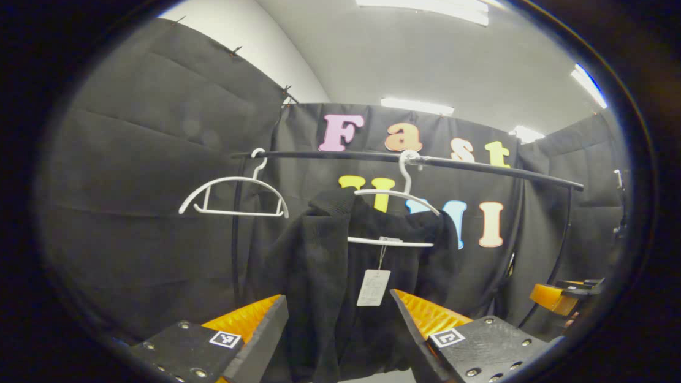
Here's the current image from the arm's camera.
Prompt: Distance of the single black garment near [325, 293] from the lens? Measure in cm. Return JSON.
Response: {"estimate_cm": 21.6}

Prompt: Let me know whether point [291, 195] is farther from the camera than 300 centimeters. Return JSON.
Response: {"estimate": false}

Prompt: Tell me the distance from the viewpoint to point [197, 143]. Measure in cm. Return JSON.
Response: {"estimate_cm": 80.8}

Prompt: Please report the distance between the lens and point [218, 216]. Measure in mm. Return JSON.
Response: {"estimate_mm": 927}

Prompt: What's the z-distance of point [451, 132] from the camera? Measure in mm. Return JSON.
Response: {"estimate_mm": 1118}

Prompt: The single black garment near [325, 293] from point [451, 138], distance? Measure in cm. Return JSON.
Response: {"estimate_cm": 127.8}

